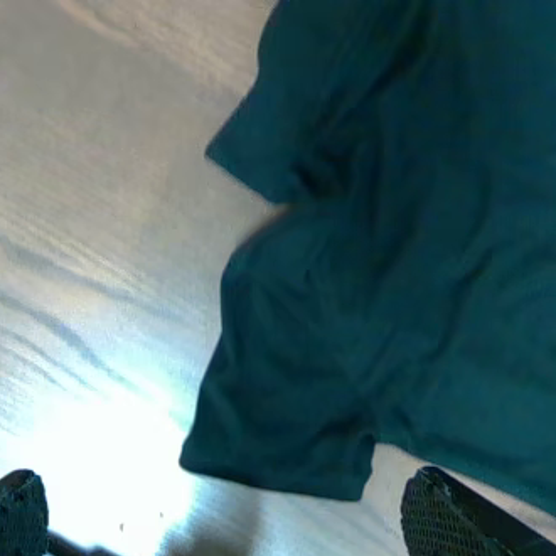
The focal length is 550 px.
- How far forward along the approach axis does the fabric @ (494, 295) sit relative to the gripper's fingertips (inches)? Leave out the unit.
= 12.8
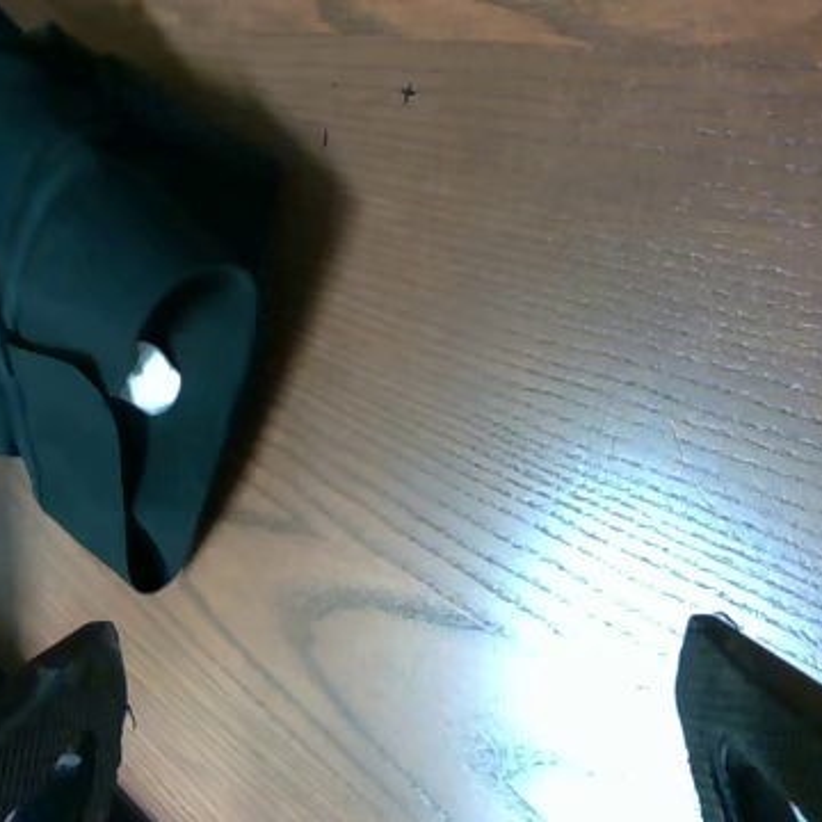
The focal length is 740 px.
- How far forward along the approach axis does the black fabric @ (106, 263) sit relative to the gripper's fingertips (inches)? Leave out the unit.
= 7.5
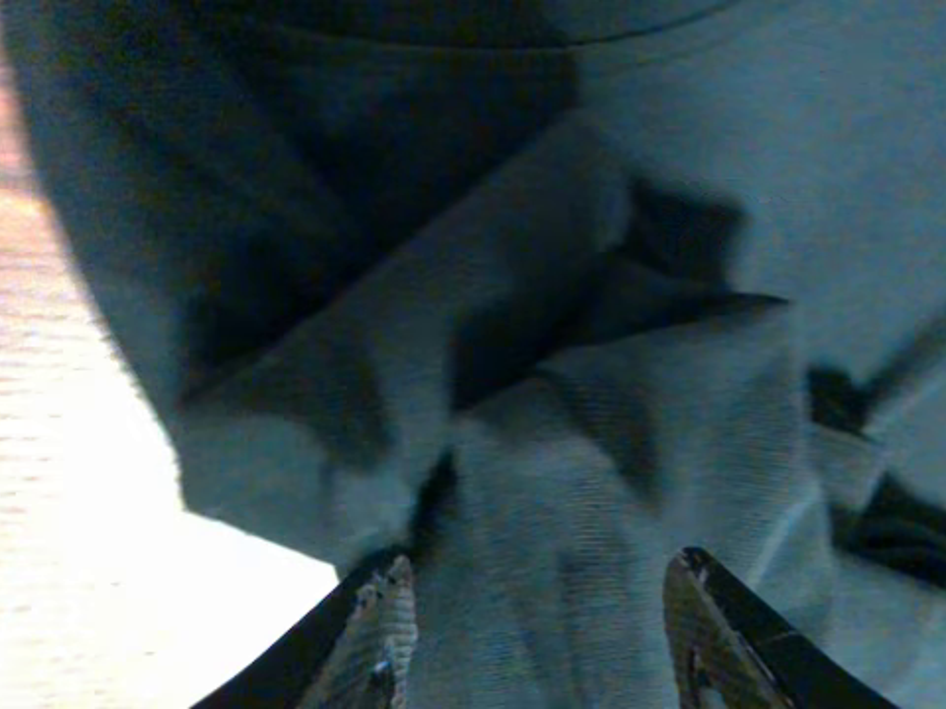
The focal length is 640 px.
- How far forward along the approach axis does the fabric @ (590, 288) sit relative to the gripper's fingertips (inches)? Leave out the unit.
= 2.1
